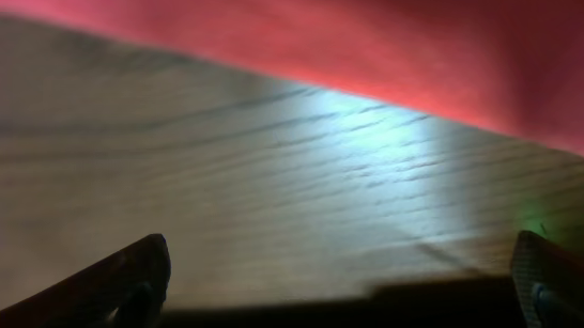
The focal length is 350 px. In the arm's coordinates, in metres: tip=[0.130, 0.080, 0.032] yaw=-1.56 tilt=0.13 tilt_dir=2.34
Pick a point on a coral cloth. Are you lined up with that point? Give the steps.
Coral cloth: pixel (516, 37)
Going straight down, the gripper lands at: (350, 162)
Error right in the image ≈ 0.051 m
Error up in the image ≈ 0.050 m
Image right, in the arm's axes = (cos(yaw), sin(yaw)) = (cos(-1.56), sin(-1.56)) = (0.011, -1.000)
Image up, in the arm's axes = (-sin(yaw), cos(yaw)) = (1.000, 0.011)
Move = error right · image right + error up · image up = 0.051 · (0.011, -1.000) + 0.050 · (1.000, 0.011) = (0.051, -0.050) m
Goal = tip + move = (0.130, 0.080) + (0.051, -0.050) = (0.181, 0.030) m
Distance to move = √(0.051² + (-0.050)²) = 0.071 m
Lined up (within 0.02 m)? 0.071 ≥ 0.02, so no
